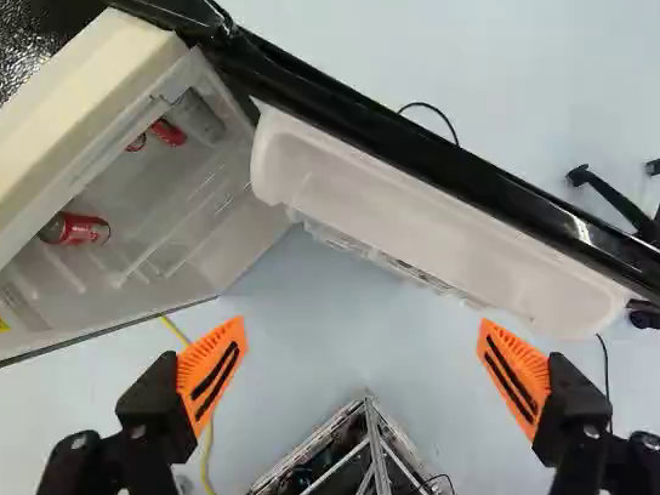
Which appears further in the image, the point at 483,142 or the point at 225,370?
the point at 483,142

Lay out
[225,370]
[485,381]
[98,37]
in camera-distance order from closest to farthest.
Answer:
1. [225,370]
2. [98,37]
3. [485,381]

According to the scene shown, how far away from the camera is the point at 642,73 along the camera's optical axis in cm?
100.9

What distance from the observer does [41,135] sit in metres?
0.230

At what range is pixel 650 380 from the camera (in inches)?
37.46

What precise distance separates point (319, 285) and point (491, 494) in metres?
0.999

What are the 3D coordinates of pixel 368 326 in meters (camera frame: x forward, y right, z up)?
(1.004, 0.136, -0.282)

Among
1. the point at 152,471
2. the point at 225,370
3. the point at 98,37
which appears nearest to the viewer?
the point at 152,471

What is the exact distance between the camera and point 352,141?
9.11 inches

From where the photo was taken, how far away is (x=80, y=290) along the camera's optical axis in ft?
1.763

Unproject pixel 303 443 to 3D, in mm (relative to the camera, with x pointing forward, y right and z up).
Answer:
(934, -86, -646)

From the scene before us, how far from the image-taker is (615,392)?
95.5cm

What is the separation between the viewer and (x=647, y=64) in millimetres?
1010

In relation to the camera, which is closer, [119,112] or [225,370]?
[225,370]

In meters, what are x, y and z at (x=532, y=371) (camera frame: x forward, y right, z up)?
(0.117, 0.090, -0.055)

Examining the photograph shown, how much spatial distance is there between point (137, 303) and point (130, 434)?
0.621 meters

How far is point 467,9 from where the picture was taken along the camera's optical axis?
1045 millimetres

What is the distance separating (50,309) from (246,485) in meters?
0.912

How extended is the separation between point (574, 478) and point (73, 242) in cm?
71.7

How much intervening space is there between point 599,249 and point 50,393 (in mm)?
1458

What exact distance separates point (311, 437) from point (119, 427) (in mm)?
630

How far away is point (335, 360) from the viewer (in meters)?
1.001

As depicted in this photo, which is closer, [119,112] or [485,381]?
[119,112]
